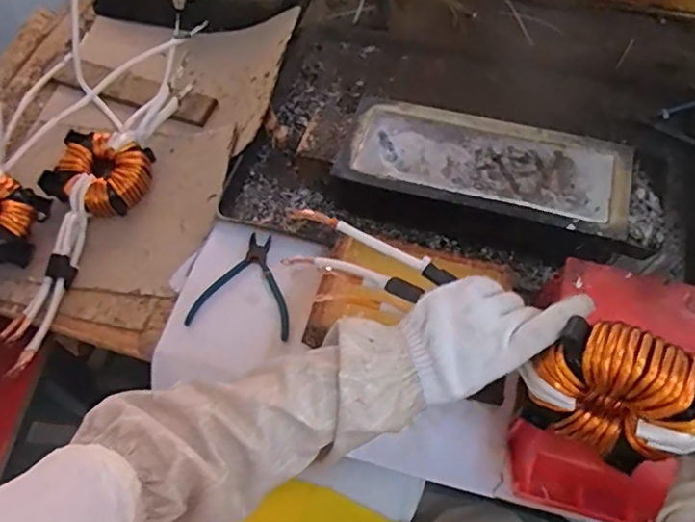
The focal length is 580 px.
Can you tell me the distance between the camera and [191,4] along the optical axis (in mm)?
941

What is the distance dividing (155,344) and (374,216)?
315mm

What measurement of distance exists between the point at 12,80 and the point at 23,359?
500 mm

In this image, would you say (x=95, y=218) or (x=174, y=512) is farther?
(x=95, y=218)

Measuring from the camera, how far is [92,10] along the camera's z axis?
103.7 centimetres

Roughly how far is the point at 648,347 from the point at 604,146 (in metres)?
0.38

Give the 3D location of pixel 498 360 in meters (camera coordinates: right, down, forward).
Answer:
(0.108, 0.072, 0.419)

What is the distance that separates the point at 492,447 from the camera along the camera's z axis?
0.61 m

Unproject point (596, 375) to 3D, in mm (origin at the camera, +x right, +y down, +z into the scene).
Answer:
(172, 79, 403)

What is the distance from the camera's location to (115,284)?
29.82 inches

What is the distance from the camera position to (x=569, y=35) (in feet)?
3.04

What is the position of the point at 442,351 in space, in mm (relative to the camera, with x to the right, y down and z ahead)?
(69, 66, 426)

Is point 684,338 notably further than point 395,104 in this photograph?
No

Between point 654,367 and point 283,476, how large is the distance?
270mm

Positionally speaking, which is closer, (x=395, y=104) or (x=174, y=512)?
(x=174, y=512)

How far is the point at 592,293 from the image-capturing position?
575 mm

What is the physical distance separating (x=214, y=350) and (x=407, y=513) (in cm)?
29.4

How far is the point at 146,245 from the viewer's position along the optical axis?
2.574 feet

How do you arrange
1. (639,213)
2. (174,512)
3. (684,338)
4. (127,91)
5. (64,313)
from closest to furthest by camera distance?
(174,512)
(684,338)
(639,213)
(64,313)
(127,91)

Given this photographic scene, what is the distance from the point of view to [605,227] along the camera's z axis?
64.4 cm

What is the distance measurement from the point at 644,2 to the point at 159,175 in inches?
33.63

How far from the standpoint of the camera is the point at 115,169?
0.79m

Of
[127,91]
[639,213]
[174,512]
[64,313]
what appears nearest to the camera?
[174,512]
